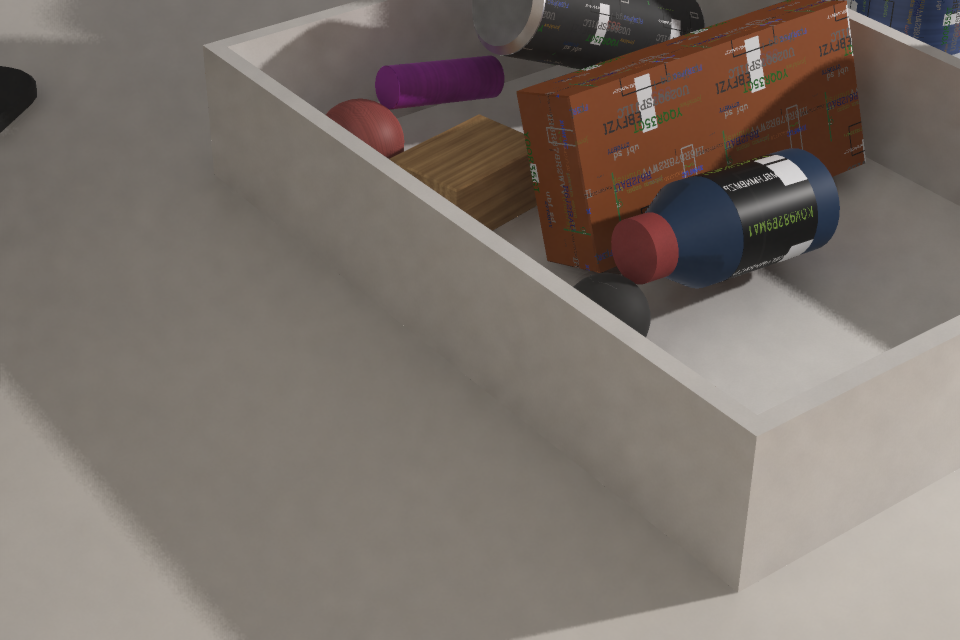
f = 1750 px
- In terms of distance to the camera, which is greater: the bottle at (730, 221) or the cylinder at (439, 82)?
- I'd go with the cylinder.
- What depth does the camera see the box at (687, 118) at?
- 0.836 metres.
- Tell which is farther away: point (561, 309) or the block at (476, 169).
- My answer is the block at (476, 169).
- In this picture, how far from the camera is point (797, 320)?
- 0.813 metres, roughly.
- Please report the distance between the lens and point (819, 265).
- Estimated at 0.852 metres.
